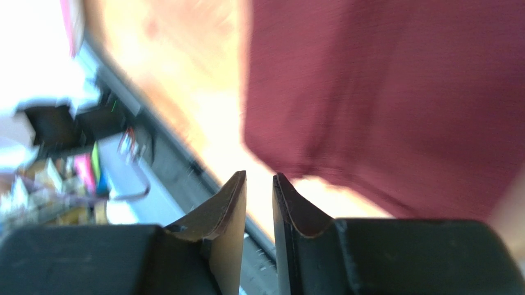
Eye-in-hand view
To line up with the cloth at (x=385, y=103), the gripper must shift right.
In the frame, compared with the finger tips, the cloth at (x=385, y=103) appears higher.
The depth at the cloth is 142 mm.
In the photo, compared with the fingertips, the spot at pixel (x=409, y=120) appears higher.
